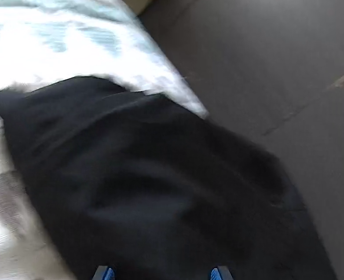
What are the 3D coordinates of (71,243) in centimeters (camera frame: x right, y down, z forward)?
(-5.4, 5.4, 12.9)

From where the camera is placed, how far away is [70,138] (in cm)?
14.6

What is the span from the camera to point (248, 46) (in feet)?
3.517

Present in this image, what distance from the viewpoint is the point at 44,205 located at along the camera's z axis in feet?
0.439

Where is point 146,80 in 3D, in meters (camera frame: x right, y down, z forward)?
(-0.029, -0.069, 0.304)

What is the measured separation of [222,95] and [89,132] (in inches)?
42.00

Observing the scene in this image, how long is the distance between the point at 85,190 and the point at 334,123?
1033 mm

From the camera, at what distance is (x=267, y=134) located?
107.6 cm

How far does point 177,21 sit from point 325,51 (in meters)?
0.685

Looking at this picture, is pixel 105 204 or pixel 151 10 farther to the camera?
pixel 151 10

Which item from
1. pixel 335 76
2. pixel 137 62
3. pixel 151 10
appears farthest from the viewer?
pixel 151 10

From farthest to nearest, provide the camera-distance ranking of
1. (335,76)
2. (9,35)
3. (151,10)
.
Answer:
1. (151,10)
2. (335,76)
3. (9,35)

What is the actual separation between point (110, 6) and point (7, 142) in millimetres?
317

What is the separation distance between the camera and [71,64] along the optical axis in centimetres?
23.7

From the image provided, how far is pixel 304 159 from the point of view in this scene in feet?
3.272

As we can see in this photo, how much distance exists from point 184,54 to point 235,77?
27.6cm

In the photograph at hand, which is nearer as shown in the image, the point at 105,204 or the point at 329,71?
the point at 105,204

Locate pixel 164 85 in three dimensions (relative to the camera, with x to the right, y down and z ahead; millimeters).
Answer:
(-9, -67, 326)

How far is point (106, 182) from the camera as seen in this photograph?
14.5 centimetres

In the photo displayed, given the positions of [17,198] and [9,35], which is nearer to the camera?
[17,198]

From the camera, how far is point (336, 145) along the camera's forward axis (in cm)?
91.9

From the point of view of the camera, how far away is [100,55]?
10.95 inches

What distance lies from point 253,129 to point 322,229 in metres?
0.514
